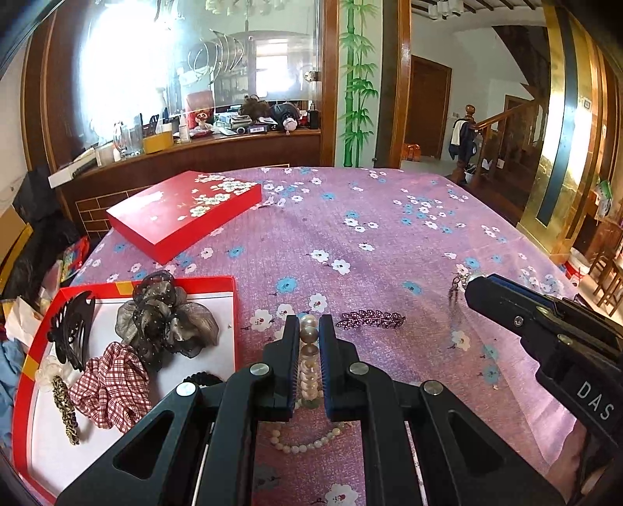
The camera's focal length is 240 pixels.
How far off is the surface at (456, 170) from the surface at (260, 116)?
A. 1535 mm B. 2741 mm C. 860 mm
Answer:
B.
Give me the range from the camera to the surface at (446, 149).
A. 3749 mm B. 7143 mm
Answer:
A.
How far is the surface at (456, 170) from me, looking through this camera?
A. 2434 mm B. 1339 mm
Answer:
A.
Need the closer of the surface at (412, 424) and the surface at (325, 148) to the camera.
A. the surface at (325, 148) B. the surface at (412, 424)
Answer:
B.
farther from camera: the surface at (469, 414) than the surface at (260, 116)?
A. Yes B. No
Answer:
B.
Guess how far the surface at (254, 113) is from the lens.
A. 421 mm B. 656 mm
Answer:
B.
